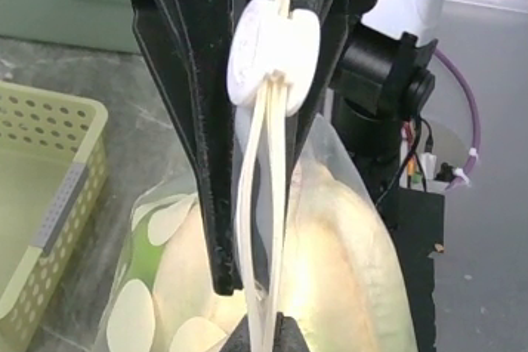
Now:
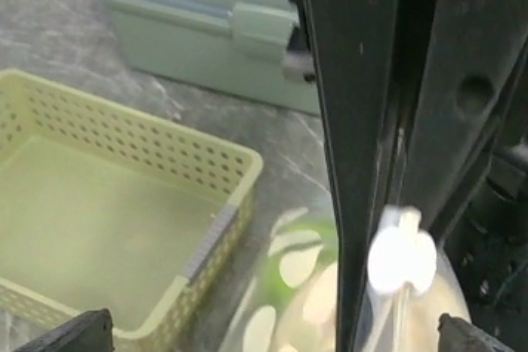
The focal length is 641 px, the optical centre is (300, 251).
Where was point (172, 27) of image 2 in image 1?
out of view
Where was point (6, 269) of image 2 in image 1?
out of view
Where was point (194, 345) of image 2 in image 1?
[64, 319]
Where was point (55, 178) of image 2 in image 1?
out of view
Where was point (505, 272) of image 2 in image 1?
[377, 193]
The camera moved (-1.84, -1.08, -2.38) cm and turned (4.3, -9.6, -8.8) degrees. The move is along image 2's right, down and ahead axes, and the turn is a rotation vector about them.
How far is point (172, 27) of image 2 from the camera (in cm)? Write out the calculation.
Match in image 1: out of view, so can't triangulate
Depth by eye ≈ 67.5 cm
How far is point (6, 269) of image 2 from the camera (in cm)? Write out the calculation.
Match in image 1: out of view, so can't triangulate
Depth by eye ≈ 58.9 cm
